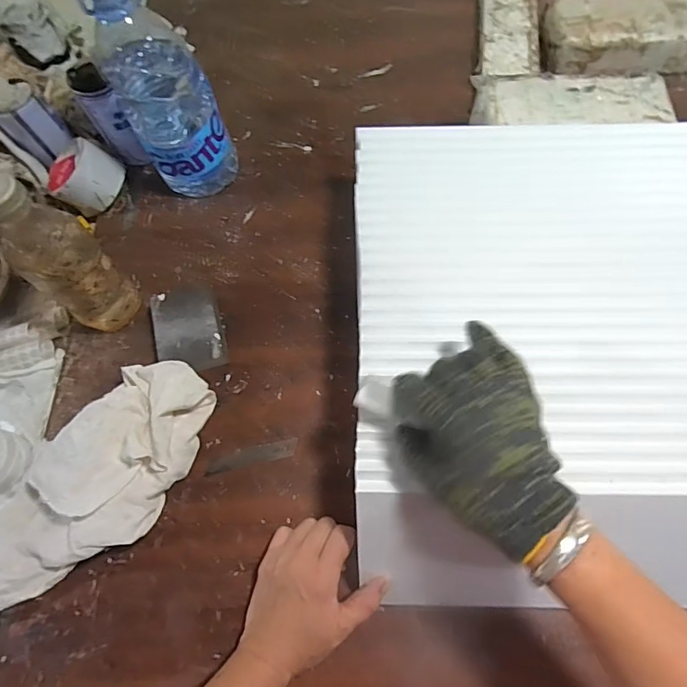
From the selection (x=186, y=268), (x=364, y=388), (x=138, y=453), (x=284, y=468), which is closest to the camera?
(x=364, y=388)

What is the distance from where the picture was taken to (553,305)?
0.491m

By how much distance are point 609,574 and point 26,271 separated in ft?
1.785

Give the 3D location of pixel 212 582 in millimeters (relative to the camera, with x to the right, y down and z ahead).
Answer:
(-128, 235, 486)

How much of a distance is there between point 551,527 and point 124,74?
0.594m

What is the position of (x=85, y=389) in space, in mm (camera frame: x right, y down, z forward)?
(-306, 54, 583)

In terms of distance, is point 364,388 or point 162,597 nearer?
point 364,388

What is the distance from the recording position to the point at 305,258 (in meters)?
0.611

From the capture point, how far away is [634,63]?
0.652 metres

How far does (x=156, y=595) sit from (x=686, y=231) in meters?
0.657

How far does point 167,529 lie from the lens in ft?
1.678

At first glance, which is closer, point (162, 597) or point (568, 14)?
point (162, 597)

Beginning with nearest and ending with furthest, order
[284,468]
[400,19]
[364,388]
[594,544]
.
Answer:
[594,544]
[364,388]
[284,468]
[400,19]

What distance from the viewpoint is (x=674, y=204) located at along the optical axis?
1.578 feet

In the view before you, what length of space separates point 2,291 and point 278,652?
534 mm

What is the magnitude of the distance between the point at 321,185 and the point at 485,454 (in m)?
0.472

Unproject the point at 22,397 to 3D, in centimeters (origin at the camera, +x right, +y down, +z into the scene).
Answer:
(-39.4, 6.5, 60.9)

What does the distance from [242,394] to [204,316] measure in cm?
10.2

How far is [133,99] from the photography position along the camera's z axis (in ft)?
1.753

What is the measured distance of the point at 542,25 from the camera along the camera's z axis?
0.702 metres

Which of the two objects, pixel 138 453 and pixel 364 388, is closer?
pixel 364 388

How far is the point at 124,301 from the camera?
1.849 ft

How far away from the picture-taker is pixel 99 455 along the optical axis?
48.1 cm
